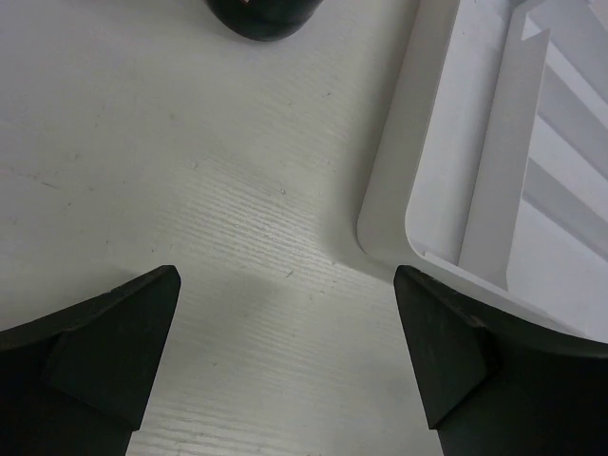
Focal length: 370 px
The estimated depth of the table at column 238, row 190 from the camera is 19cm.
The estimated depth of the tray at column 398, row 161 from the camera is 21cm.
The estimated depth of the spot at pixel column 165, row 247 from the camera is 17cm.
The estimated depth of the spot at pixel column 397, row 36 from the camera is 25cm.
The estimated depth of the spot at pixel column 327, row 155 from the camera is 22cm.
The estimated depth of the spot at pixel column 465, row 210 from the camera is 27cm.
